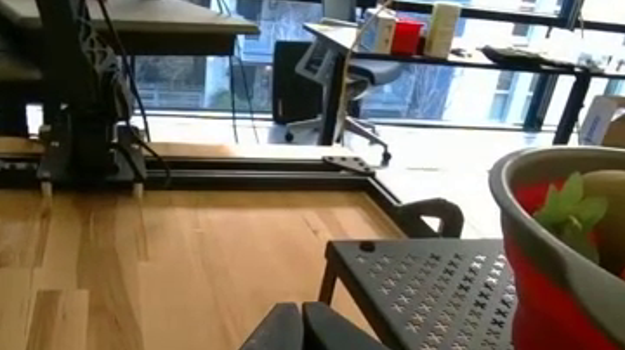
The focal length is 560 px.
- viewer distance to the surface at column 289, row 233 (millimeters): 648
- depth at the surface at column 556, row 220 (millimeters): 228
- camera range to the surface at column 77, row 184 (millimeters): 655
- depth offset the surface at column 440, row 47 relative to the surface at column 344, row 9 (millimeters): -970
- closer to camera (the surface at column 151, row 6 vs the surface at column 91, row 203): surface at column 91, row 203
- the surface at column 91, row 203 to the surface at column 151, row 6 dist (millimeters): 730
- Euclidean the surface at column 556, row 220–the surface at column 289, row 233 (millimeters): 440
